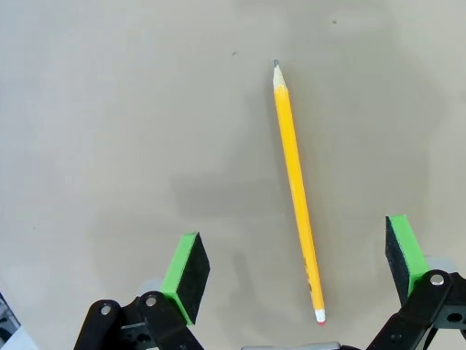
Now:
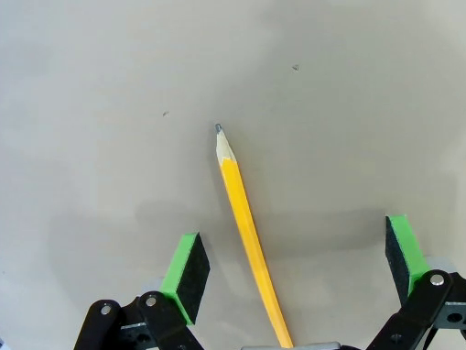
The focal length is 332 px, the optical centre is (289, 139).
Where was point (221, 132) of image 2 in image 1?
[277, 66]
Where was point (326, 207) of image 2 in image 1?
[355, 133]
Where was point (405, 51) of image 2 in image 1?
[411, 13]
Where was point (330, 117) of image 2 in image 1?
[359, 59]
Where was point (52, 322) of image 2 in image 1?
[79, 279]
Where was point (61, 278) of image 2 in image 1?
[102, 223]
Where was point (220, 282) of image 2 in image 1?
[261, 211]
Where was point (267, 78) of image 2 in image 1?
[314, 29]
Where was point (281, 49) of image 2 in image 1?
[325, 9]
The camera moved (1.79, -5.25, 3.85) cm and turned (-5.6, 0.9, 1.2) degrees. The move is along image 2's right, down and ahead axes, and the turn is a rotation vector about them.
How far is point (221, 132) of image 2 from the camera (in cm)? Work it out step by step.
In image 1: (277, 66)
Lens distortion: small
With the camera's turn undone = (277, 66) rotated by (5.6, -0.9, -1.2) degrees = (269, 31)
Shift in y = 31 - 132 = -101 px
Pixels from centre = 31 - 139 = -108 px
Depth = (focal length * move down - pixels from centre * move ahead) / shift = (332 * (-5.25) - (-108) * 3.85) / (-101) = (-1743 - (-415.8)) / (-101) = -1327.2 / (-101) = 13.1 cm
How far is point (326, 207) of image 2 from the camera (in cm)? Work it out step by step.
In image 1: (355, 133)
Lens distortion: small
With the camera's turn undone = (355, 133) rotated by (5.6, -0.9, -1.2) degrees = (350, 99)
Shift in y = 99 - 207 = -108 px
Pixels from centre = 99 - 139 = -40 px
Depth = (focal length * move down - pixels from centre * move ahead) / shift = (332 * (-5.25) - (-40) * 3.85) / (-108) = (-1743 - (-154)) / (-108) = -1589 / (-108) = 14.7 cm
